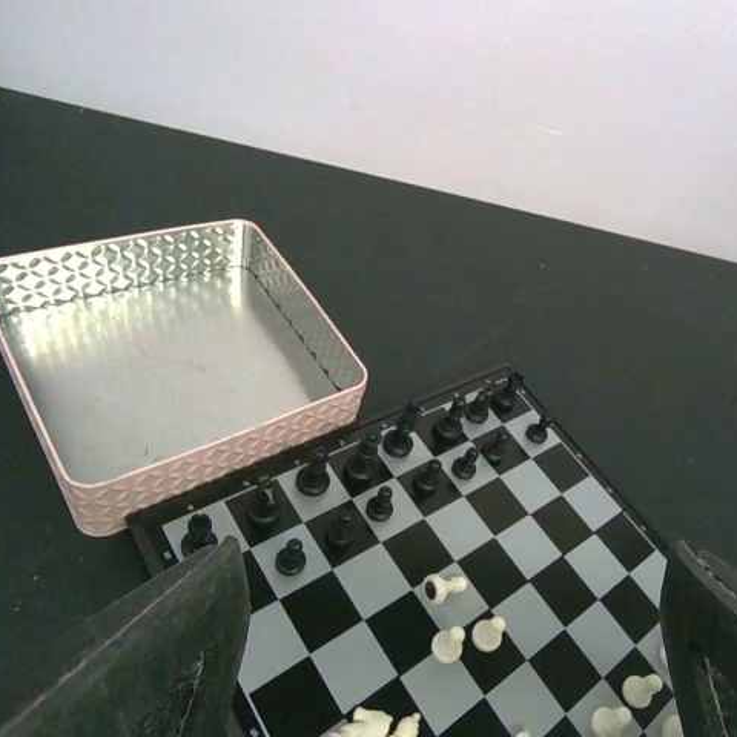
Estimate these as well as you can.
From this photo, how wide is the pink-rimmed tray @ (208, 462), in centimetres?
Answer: Maybe 17.9 centimetres.
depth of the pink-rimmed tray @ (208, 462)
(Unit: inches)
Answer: Roughly 12.6 inches from the viewpoint.
